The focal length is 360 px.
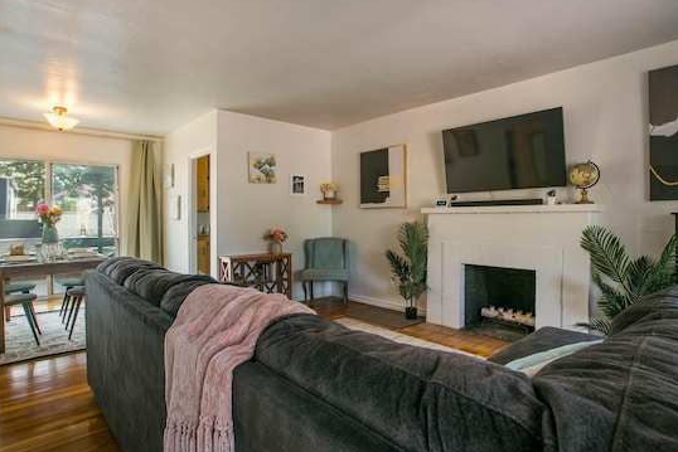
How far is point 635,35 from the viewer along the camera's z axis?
252 cm

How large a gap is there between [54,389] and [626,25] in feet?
15.2

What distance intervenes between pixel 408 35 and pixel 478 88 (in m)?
1.41

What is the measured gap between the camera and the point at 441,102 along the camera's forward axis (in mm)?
4074

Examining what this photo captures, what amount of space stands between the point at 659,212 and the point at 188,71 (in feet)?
13.1

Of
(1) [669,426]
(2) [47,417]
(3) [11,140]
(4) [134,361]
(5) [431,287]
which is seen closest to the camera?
(1) [669,426]

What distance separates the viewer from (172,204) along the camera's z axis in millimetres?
5595

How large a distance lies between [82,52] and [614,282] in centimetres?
458

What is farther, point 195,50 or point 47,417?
point 195,50

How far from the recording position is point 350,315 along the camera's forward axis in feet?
14.4

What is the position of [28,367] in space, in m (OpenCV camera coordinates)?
(-2.47, 1.12, 3.01)

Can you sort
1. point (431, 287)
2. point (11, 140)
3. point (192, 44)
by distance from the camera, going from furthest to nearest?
point (11, 140)
point (431, 287)
point (192, 44)

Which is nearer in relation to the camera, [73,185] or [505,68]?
[505,68]

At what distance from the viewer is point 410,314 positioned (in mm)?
4182

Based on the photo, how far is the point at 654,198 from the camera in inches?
106

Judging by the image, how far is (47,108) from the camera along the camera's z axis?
14.5 feet

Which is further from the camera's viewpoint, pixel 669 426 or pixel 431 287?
pixel 431 287

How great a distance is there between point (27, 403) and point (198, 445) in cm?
230

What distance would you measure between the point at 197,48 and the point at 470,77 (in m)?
2.37

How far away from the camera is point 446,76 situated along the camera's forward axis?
3310 millimetres

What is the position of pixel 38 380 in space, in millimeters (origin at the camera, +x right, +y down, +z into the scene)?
(-2185, 1127, 2746)

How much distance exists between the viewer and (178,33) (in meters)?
2.56

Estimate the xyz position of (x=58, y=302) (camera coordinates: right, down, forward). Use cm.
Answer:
(-388, 106, 521)
